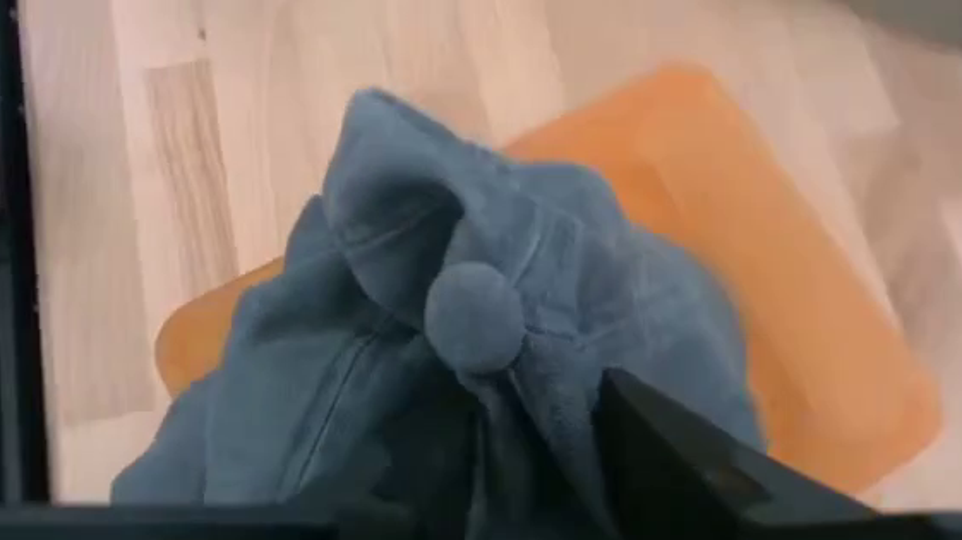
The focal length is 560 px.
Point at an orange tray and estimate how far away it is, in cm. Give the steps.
Position in the image: (801, 292)
Edge pixels: (598, 102), (910, 458)
Apparent span = sqrt((910 - 598)^2 + (458 - 102)^2) = 473 px
Real span: about 25.0 cm
Distance from the camera = focal length * real span / apparent span = 560 * 25.0 / 473 = 29.6 cm
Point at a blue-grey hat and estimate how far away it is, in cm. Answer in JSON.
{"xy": [460, 345], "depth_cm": 8.8}
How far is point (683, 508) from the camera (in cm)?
7.0
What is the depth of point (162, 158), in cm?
28.9
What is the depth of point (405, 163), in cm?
10.2
